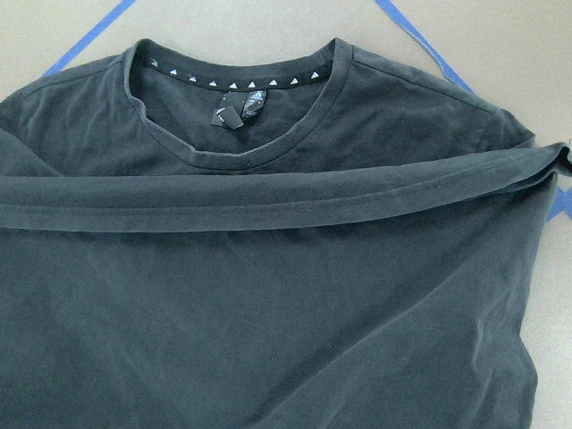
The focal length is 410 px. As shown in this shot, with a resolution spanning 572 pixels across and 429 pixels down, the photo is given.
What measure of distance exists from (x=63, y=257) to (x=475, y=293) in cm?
36.5

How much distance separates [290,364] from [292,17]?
1.008 ft

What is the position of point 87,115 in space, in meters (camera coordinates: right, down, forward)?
(-0.194, -0.094, 0.400)

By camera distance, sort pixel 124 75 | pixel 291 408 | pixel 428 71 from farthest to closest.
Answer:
pixel 124 75, pixel 428 71, pixel 291 408

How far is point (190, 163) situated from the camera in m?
0.380

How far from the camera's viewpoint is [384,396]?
1.037 feet

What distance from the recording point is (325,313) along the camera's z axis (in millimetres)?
349

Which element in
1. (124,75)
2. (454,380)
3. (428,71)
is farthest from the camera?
(124,75)

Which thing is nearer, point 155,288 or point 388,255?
point 388,255

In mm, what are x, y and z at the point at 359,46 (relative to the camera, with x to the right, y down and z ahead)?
(64, -148, 367)

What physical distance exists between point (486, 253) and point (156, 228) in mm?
277

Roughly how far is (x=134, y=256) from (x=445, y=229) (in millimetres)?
274

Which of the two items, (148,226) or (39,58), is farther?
(39,58)

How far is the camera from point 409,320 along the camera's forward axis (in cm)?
31.7

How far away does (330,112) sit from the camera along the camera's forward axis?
363 millimetres

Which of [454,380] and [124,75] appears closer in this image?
[454,380]

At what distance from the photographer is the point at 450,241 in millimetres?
334

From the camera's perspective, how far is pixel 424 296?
328mm

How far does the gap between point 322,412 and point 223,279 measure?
0.135 metres

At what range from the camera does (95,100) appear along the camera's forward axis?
399 mm

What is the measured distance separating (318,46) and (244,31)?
0.233 ft

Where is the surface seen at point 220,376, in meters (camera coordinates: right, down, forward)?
(-0.057, 0.141, 0.356)

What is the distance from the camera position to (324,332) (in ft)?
1.139
